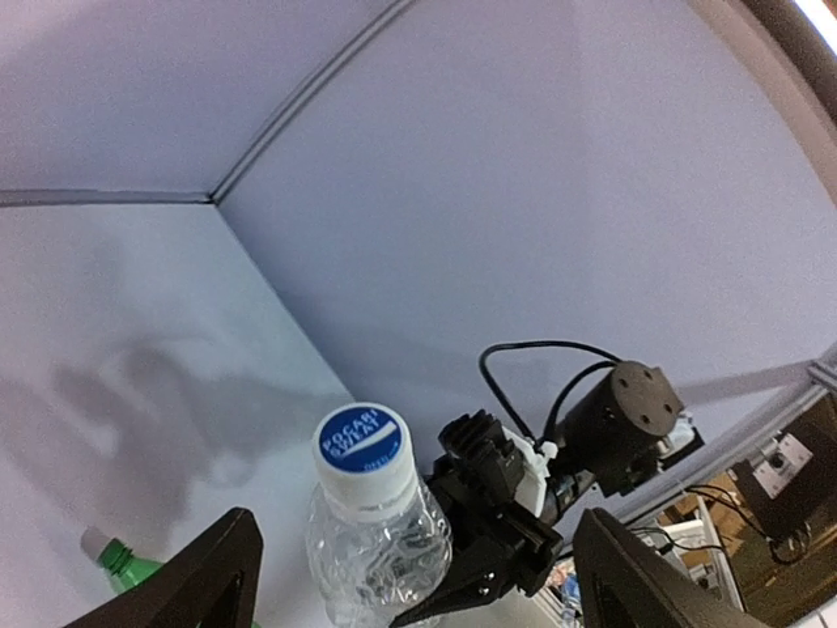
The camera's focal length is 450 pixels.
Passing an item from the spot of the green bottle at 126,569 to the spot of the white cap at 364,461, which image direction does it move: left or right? right
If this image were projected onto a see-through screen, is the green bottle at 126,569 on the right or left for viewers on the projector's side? left
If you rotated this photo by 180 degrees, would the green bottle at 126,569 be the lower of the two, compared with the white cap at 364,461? no
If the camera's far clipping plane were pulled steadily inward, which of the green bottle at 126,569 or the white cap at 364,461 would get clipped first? the green bottle
